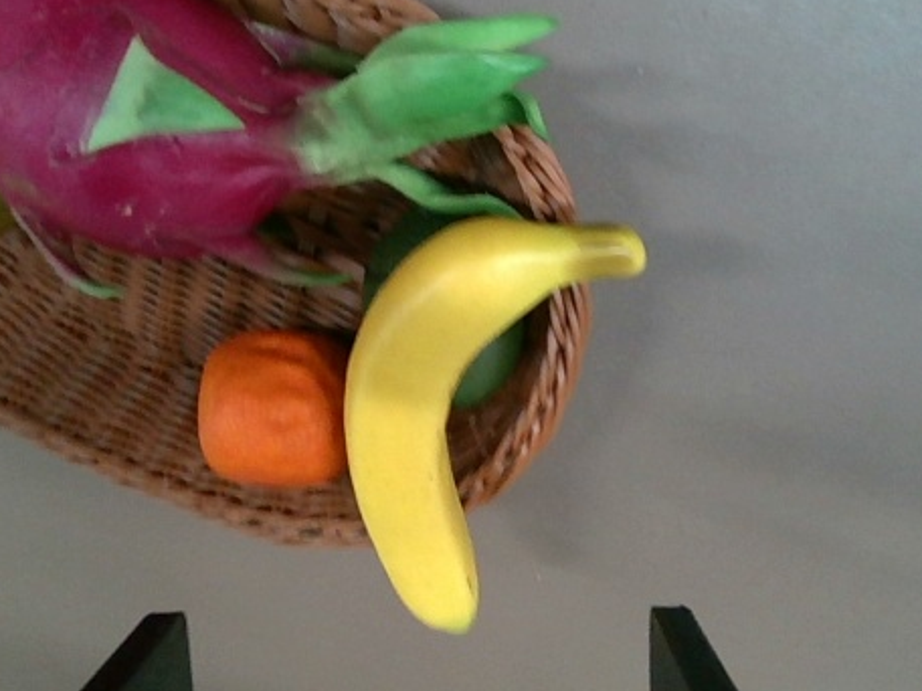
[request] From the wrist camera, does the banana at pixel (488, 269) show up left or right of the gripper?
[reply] Right
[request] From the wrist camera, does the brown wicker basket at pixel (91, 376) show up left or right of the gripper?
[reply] Left
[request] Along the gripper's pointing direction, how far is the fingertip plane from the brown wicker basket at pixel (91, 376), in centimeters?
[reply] Roughly 21.4 centimeters
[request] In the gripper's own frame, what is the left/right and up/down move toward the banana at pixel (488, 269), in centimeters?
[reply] 1.7 centimeters right, 7.1 centimeters up
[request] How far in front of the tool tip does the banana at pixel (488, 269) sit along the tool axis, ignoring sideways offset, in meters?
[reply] Roughly 0.089 meters
